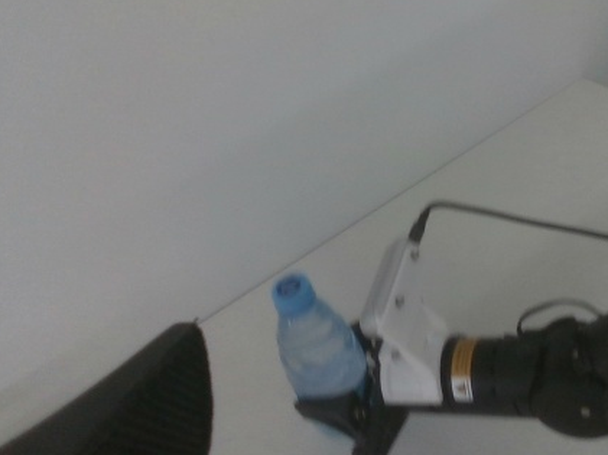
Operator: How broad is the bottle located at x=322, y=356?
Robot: 2.1 inches.
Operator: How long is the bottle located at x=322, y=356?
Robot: 4.0 inches.
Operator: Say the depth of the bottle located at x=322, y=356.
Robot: 19.5 inches.
